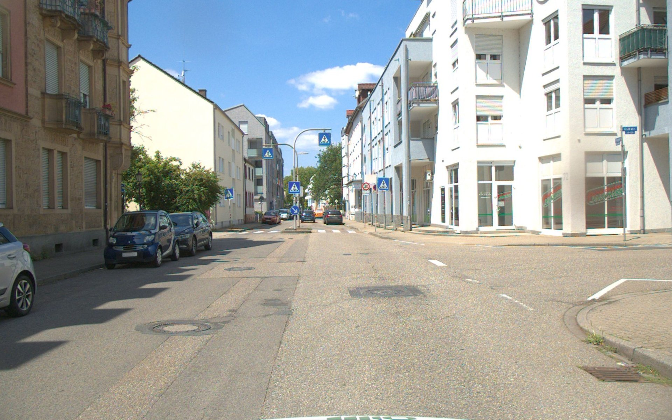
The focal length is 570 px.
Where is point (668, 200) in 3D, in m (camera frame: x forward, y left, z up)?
(23.73, -13.73, 0.25)

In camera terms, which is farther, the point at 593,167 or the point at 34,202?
the point at 593,167

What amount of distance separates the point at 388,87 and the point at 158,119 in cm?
1895

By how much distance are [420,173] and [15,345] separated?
3186 centimetres

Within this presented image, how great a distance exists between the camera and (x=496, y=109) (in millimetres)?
27187

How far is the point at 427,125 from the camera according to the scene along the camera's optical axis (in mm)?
34705

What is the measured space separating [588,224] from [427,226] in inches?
409

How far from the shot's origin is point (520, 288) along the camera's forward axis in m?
10.2

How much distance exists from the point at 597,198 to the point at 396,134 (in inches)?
618

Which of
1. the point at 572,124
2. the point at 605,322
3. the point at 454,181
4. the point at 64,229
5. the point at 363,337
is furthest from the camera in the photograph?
the point at 454,181

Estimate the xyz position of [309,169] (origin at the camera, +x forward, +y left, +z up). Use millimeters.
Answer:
(37246, 2120, 2324)

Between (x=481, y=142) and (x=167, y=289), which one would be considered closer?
(x=167, y=289)

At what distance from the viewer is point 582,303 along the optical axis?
881cm

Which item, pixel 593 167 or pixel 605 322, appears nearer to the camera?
pixel 605 322

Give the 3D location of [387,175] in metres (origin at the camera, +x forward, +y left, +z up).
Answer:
(40.07, -3.27, 2.08)

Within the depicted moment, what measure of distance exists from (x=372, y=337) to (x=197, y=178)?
35.9 meters

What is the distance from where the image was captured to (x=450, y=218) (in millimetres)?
30180

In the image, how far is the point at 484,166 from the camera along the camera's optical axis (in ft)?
92.9

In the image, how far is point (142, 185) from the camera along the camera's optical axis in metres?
41.0

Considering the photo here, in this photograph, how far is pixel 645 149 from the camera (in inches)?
930

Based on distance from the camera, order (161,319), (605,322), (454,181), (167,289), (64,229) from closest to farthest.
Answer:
(605,322) < (161,319) < (167,289) < (64,229) < (454,181)

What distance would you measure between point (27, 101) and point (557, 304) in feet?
51.3

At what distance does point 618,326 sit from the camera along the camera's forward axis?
6895 millimetres
